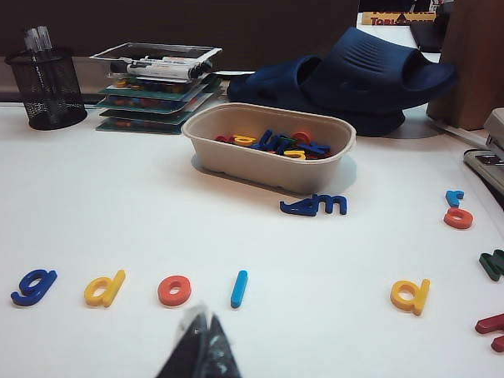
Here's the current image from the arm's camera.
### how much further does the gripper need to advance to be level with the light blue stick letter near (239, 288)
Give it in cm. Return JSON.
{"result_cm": 13}

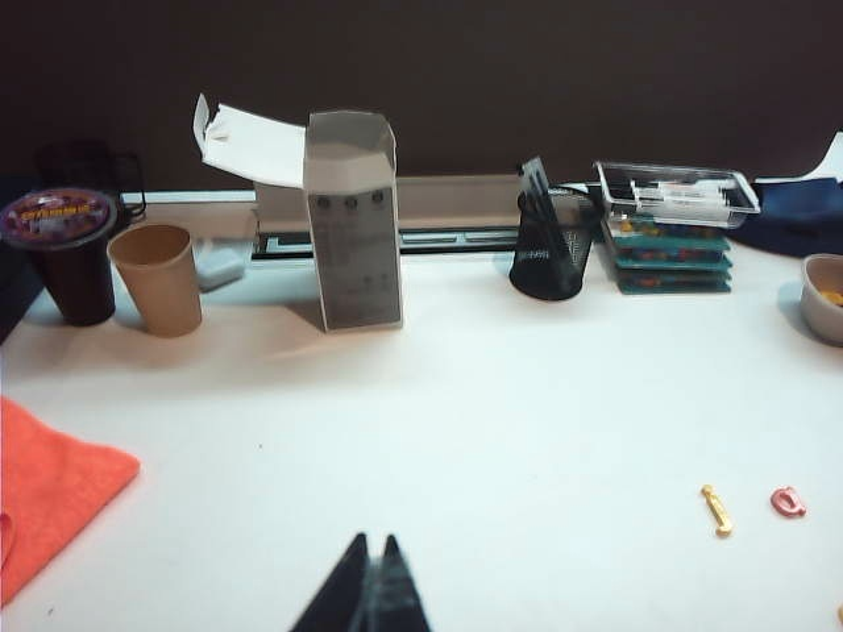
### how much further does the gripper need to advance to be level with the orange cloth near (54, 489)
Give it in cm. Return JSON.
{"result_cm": 25}

